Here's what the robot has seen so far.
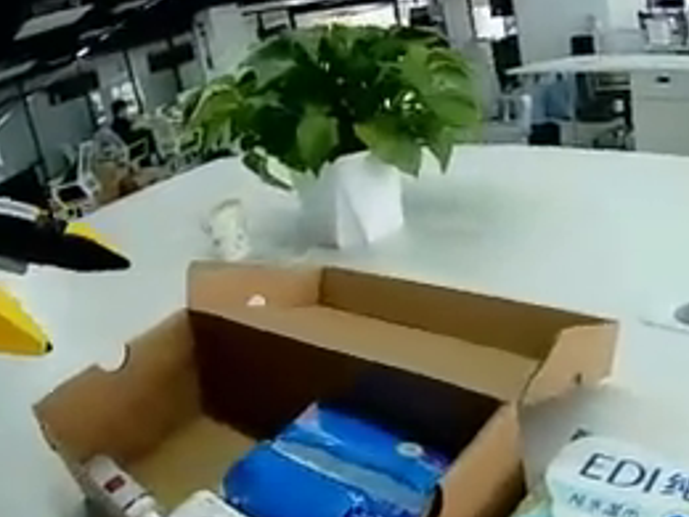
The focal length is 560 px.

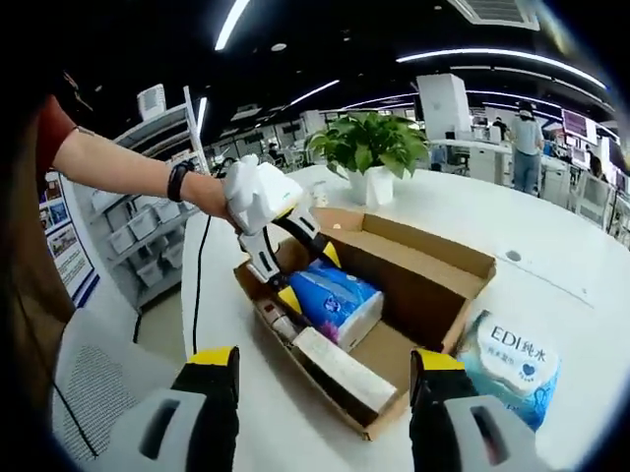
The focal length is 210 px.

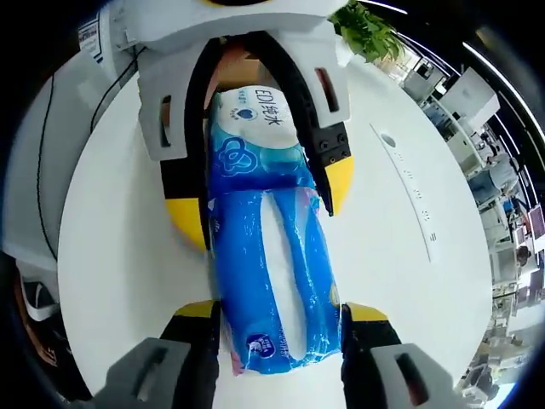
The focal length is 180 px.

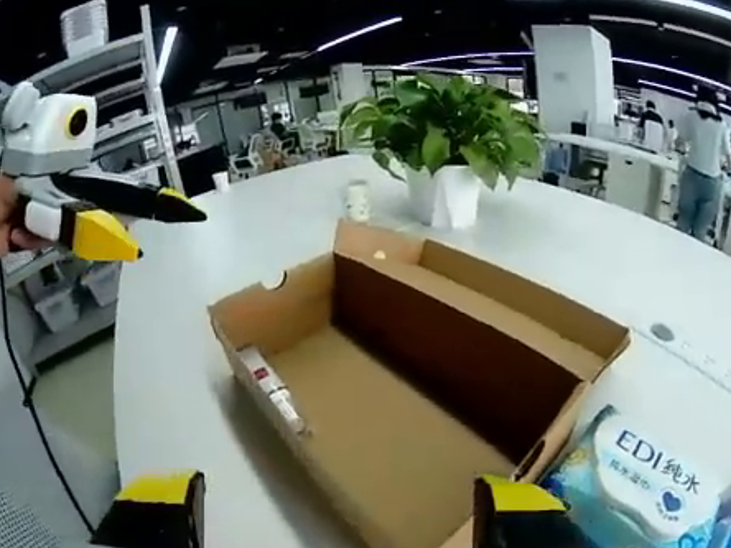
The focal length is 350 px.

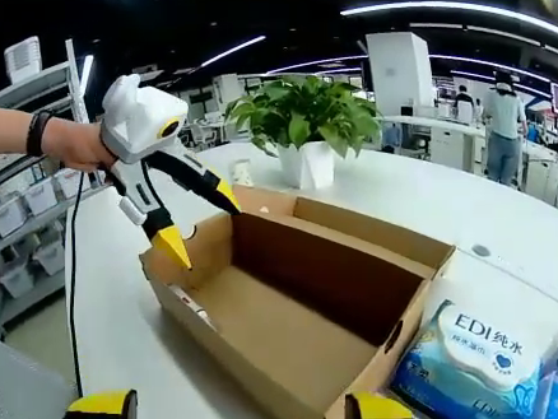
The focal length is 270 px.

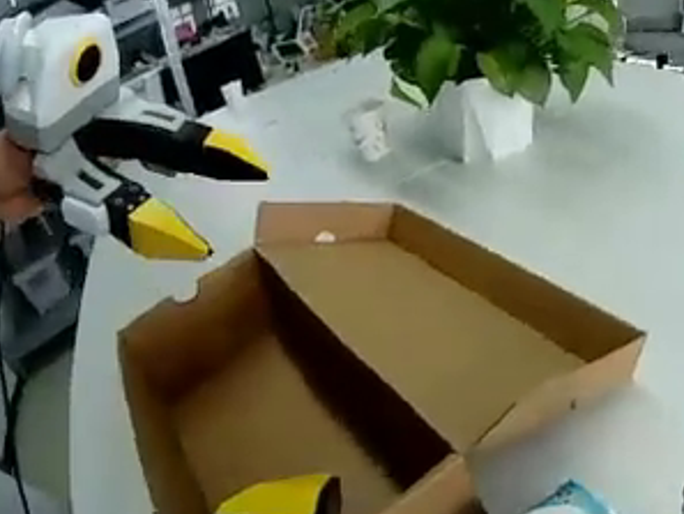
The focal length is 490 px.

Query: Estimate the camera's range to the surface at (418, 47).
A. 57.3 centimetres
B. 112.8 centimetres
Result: A.
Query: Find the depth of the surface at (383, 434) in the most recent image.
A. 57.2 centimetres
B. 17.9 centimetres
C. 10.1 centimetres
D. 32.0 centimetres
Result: D.
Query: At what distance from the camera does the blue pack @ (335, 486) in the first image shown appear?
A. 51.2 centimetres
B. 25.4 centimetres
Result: B.
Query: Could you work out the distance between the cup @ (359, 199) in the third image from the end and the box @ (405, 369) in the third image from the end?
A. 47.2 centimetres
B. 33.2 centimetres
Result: A.
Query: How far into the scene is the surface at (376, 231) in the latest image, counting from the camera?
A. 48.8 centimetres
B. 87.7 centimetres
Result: A.
